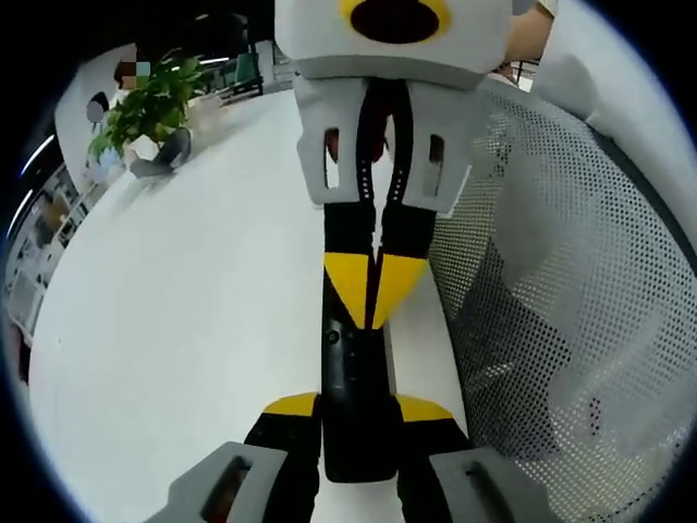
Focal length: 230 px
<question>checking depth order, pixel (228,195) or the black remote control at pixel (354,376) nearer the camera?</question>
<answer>black remote control at pixel (354,376)</answer>
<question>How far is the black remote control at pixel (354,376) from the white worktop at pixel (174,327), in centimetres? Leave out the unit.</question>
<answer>16.6</answer>
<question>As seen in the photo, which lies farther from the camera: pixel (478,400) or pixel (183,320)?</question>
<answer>pixel (183,320)</answer>
